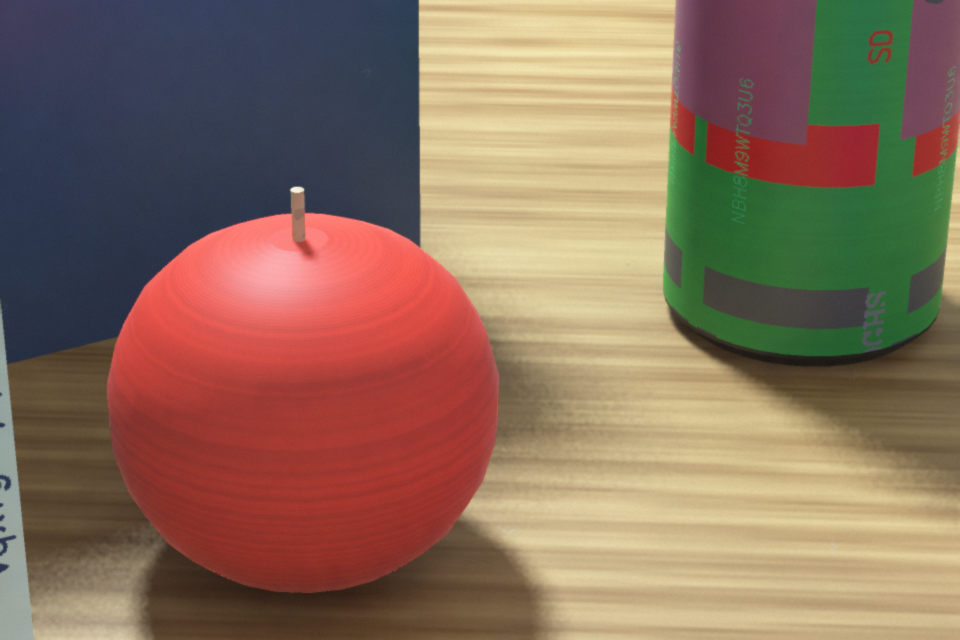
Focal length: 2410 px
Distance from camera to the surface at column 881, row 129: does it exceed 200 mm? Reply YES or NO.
YES
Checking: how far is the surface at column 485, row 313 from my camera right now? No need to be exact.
roughly 578 mm
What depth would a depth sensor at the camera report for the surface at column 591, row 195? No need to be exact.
roughly 637 mm
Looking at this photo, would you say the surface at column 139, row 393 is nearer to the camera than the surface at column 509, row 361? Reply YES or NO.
YES
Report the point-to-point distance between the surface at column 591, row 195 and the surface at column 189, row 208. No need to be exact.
roughly 123 mm
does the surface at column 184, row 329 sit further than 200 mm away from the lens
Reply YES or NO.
YES
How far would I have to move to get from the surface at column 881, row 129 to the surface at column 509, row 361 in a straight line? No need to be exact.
roughly 101 mm
